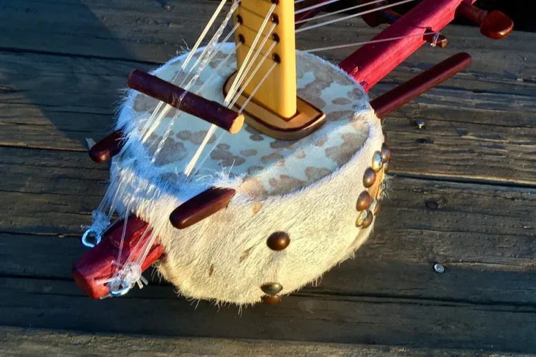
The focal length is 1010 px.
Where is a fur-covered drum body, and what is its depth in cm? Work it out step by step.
Position in the image: (260, 186)
Endpoints: (116, 201), (382, 172)
Apparent size = sqrt((382 - 116)^2 + (201 - 172)^2) = 268 px
Physical size ≈ 19.1 cm
Depth = focal length * physical size / apparent size = 1010 * 19.1 / 268 = 72.0 cm
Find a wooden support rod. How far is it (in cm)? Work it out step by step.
Position in the image: (185, 100)
Endpoints: (129, 76), (241, 126)
Apparent size = sqrt((241 - 129)^2 + (126 - 76)^2) = 123 px
Physical size ≈ 8.4 cm
Depth = focal length * physical size / apparent size = 1010 * 8.4 / 123 = 69.0 cm
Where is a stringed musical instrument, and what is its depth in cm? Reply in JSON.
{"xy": [292, 117], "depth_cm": 74.4}
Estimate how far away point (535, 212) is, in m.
0.897
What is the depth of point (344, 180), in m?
0.717
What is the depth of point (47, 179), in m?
0.862
